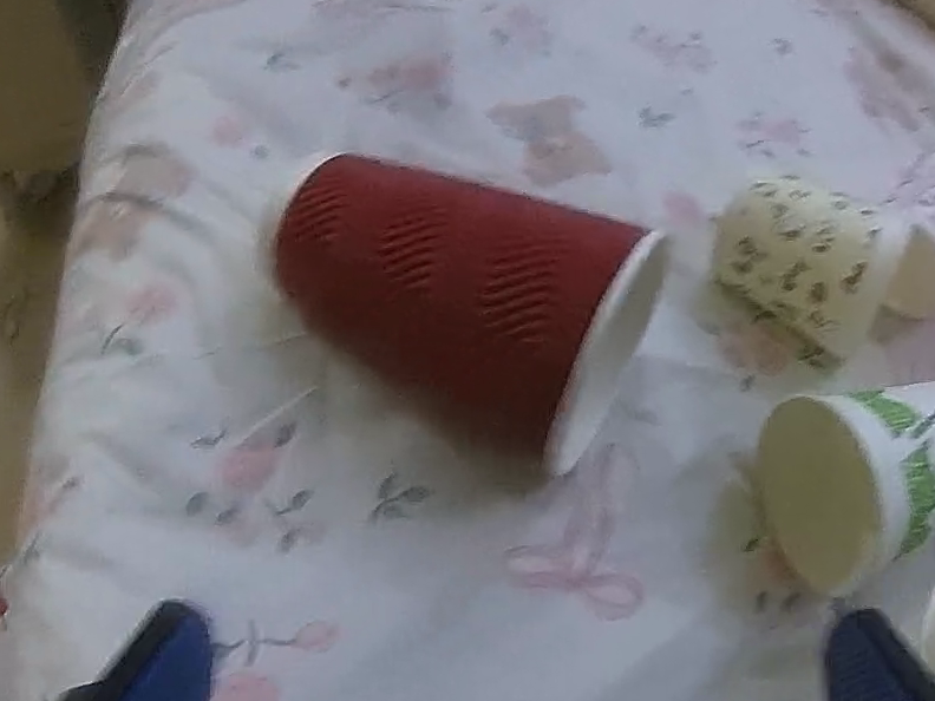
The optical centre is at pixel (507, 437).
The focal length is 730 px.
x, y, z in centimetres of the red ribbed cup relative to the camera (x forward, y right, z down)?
(20.3, -0.6, -2.8)
